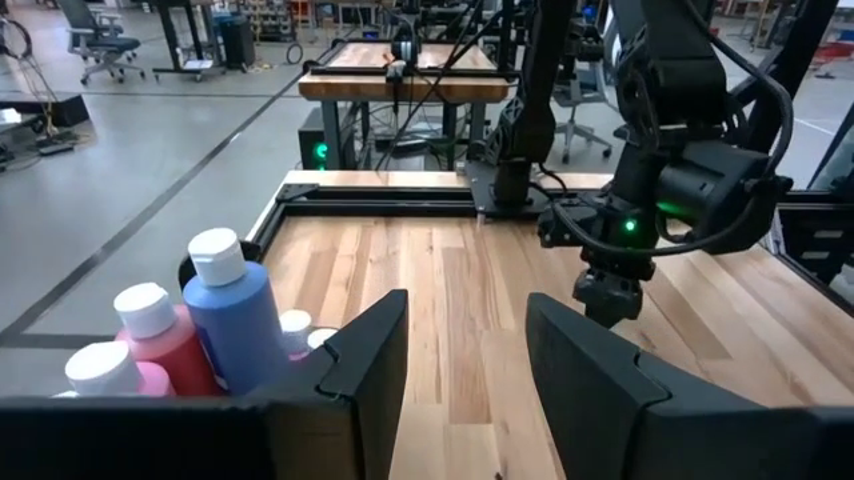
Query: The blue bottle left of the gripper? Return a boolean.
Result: true
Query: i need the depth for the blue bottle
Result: 25.1 centimetres
